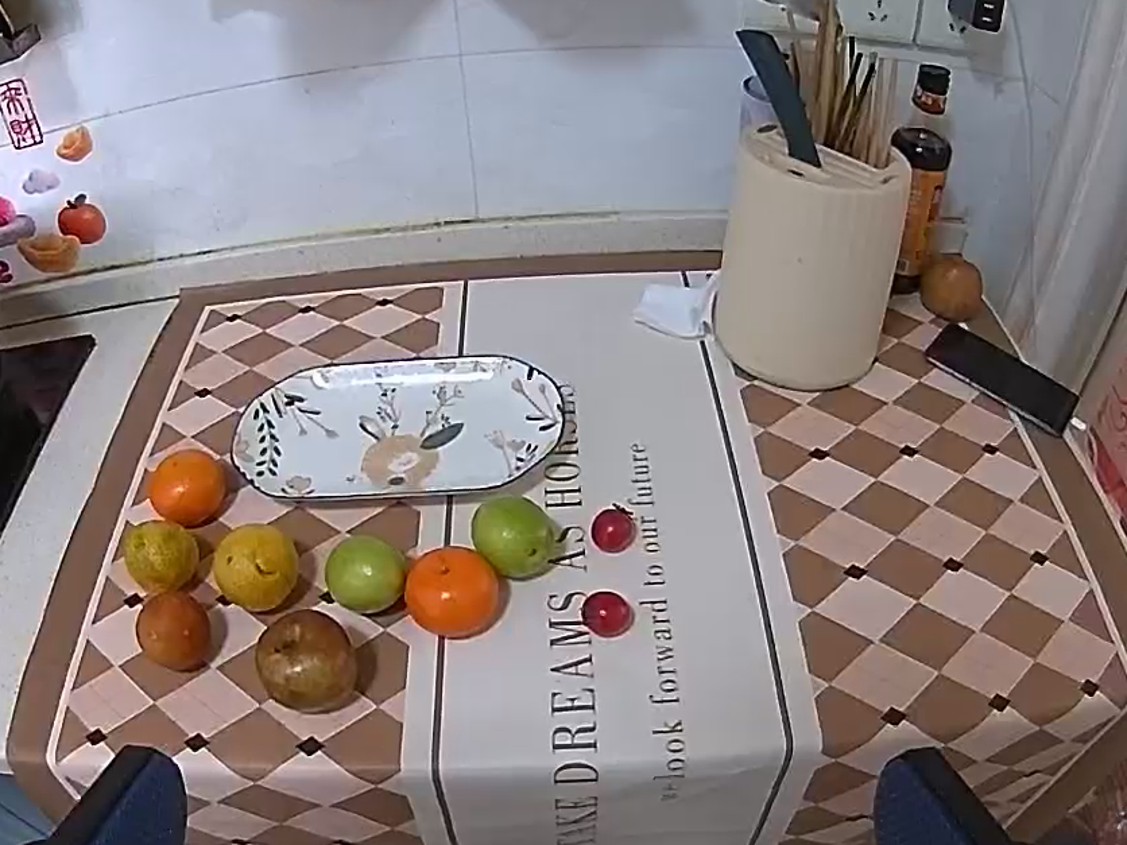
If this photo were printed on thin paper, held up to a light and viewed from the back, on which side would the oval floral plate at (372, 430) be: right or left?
Right.
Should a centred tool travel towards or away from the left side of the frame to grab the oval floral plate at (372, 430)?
Towards.
